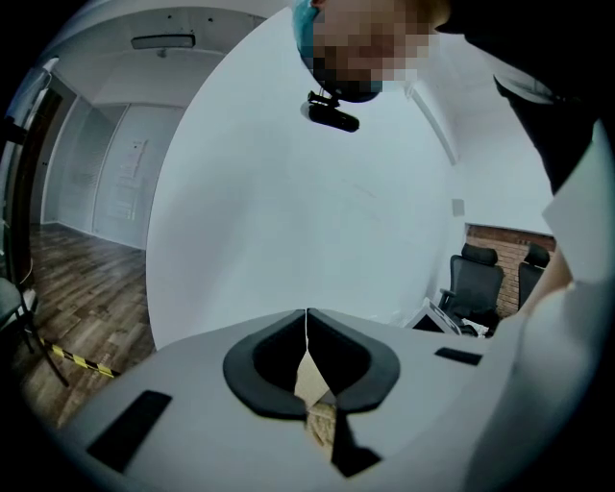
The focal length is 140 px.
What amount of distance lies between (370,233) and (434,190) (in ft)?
2.86

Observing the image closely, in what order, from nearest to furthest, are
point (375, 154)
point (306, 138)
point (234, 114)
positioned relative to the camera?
1. point (234, 114)
2. point (306, 138)
3. point (375, 154)

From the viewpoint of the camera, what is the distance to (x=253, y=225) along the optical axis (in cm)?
39.1

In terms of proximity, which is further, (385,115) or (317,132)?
(385,115)

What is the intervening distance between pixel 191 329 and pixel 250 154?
1.845 ft

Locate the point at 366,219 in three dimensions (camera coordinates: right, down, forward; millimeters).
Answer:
(251, -91, 564)

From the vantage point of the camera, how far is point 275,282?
0.44 meters

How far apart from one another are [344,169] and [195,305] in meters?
0.67

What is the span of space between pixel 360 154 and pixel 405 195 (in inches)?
14.41

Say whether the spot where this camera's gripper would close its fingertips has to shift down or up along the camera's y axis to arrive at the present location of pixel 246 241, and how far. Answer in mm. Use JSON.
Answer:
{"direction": "up", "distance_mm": 53}

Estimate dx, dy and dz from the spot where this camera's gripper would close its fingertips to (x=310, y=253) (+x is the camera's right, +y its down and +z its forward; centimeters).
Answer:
(1.1, -1.5, 36.9)

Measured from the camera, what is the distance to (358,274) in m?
0.59

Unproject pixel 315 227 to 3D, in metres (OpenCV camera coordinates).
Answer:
(0.034, -0.047, 0.473)

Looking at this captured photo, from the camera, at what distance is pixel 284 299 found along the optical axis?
0.46 m

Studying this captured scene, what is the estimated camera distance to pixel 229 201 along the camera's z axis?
1.167 ft

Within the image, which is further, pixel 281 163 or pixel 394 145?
pixel 394 145

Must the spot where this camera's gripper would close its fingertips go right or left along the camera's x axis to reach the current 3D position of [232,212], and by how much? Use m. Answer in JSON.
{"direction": "left", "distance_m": 0.205}

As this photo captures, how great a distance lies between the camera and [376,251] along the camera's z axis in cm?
61.7

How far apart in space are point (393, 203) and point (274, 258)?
23.99 inches

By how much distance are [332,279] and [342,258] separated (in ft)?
0.28

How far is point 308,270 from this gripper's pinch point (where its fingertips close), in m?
0.38

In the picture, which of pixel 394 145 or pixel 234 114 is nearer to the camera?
pixel 234 114

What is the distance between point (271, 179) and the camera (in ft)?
1.28

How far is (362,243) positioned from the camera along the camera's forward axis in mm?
574

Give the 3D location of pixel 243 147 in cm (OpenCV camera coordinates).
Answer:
(-17.2, -26.4, 34.6)

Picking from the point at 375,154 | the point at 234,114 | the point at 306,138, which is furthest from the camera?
the point at 375,154

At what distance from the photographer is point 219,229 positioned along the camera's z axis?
356 mm
